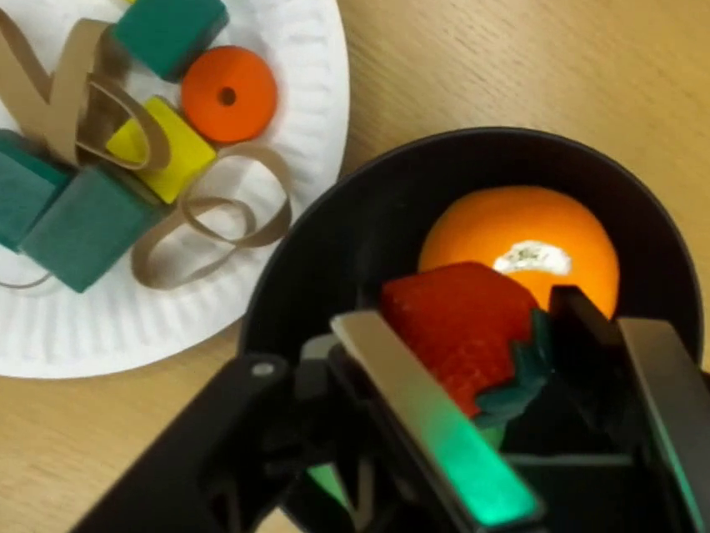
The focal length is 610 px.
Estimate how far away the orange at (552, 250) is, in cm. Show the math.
True span: about 6.6 cm
Opposite edges: (440, 216), (619, 271)
Span in the image = sqrt((619 - 440)^2 + (271 - 216)^2) = 187 px
Depth = focal length * true span / span in the image = 610 * 6.6 / 187 = 21.5 cm
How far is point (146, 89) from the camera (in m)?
0.242
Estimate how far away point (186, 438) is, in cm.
9.3
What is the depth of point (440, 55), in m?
0.256
